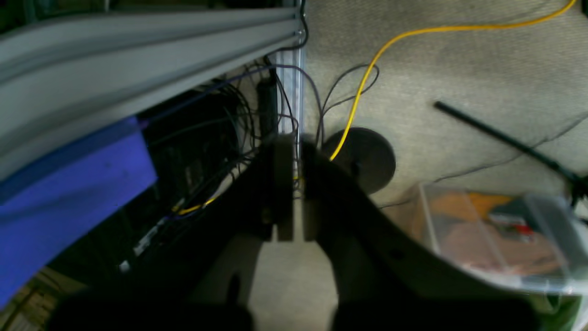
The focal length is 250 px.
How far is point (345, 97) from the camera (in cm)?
63.6
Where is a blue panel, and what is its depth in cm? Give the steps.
Location: (69, 192)
Opposite edges: (28, 165), (85, 234)
Apparent size = √((85 − 28)² + (234 − 165)²) = 89 px
Real size ≈ 4.5 cm
Depth = focal length × real size ÷ apparent size = 250 × 4.5 ÷ 89 = 12.6 cm
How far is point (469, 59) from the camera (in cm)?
53.0
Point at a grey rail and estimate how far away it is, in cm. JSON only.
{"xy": [138, 55], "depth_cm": 17.8}
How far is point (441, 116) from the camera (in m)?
0.606
